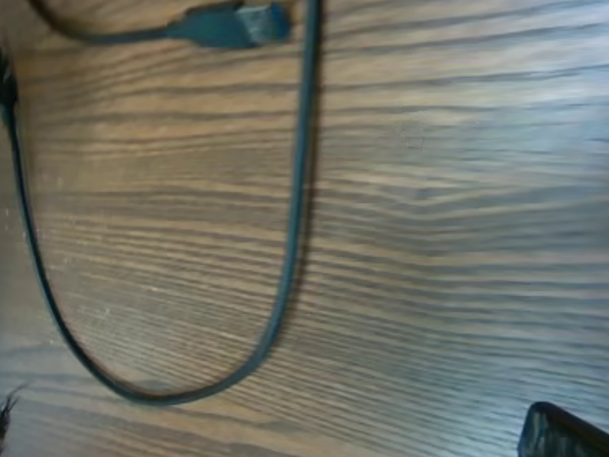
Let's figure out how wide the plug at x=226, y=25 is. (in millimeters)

~15 mm

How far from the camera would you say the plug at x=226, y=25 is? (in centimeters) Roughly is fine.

~17 cm

